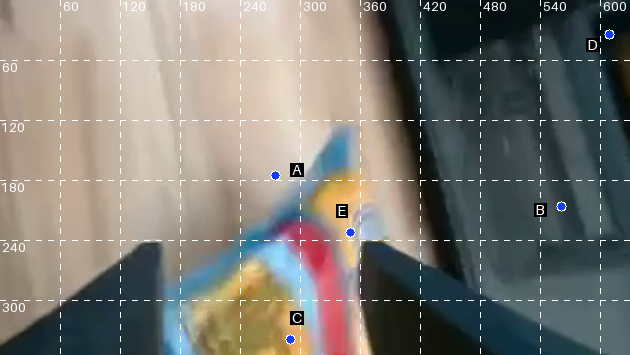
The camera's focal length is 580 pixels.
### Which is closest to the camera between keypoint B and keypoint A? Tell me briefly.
Keypoint A is the nearer one.

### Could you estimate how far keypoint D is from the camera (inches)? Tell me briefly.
It's about 99.6 inches away.

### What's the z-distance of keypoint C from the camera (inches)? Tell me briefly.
Roughly 7.3 inches.

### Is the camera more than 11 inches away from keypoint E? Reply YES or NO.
NO

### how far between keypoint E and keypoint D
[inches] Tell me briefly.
Best guess: 105.1 inches.

